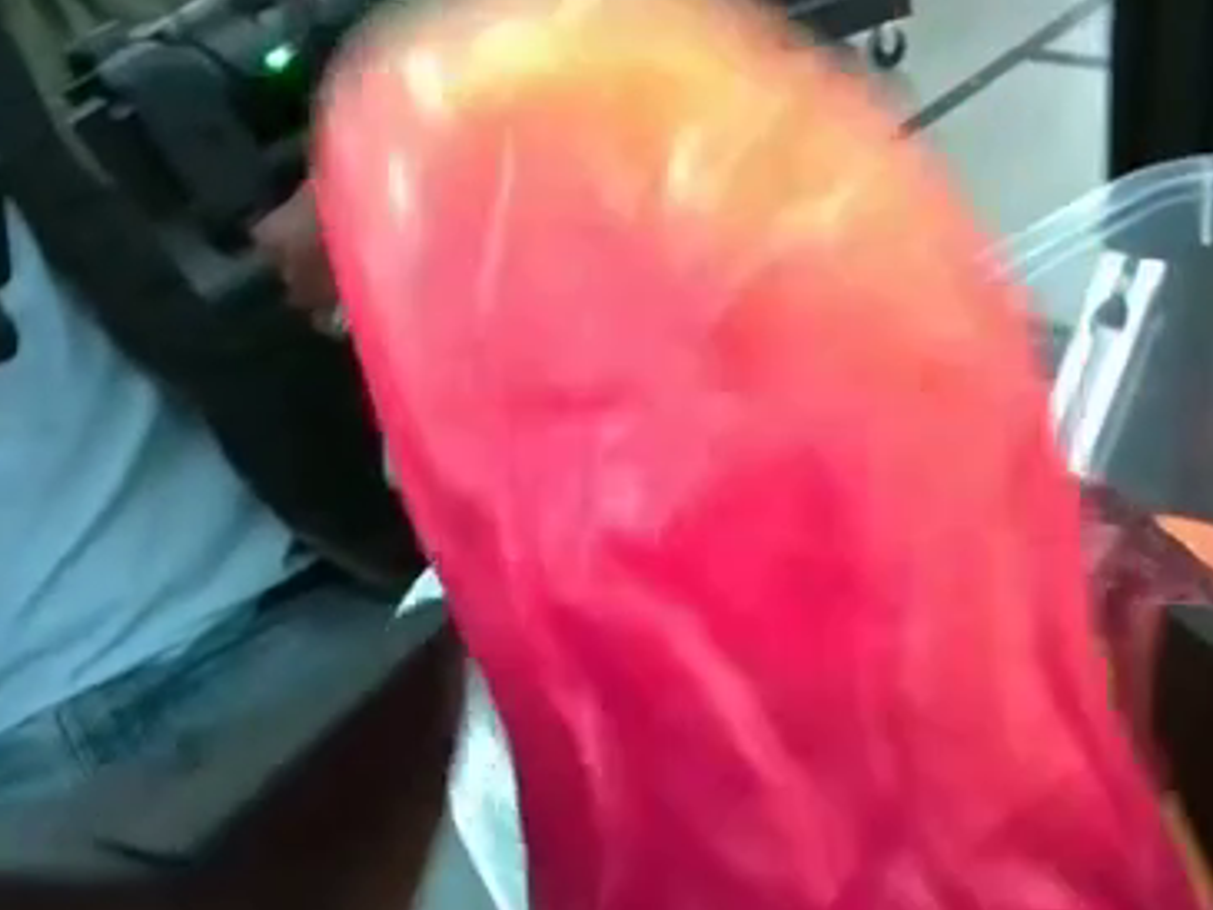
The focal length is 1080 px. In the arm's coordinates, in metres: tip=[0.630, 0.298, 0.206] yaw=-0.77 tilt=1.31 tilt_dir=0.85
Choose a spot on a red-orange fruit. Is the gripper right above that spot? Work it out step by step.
Red-orange fruit: at (742, 493)
Spot straight below the gripper: (814, 647)
Gap right in the picture ~ -0.003 m
Gap up in the picture ~ -0.006 m (measured in the arm's xy plane; from this camera angle, the point appears above the landing spot)
Picture right, in the arm's axes = (cos(yaw), sin(yaw)) = (cos(-0.77), sin(-0.77)) = (0.718, -0.696)
Picture up, in the arm's axes = (-sin(yaw), cos(yaw)) = (0.696, 0.718)
Move = gap right * picture right + gap up * picture up = -0.003 * (0.718, -0.696) + (-0.006) * (0.696, 0.718) = (-0.006, -0.002) m
New position = tip + move = (0.630, 0.298) + (-0.006, -0.002) = (0.624, 0.296) m
Length of the move = sqrt((-0.006)**2 + (-0.002)**2) = 0.006 m
Lined up (within 0.02 m)? 0.006 < 0.02, so yes
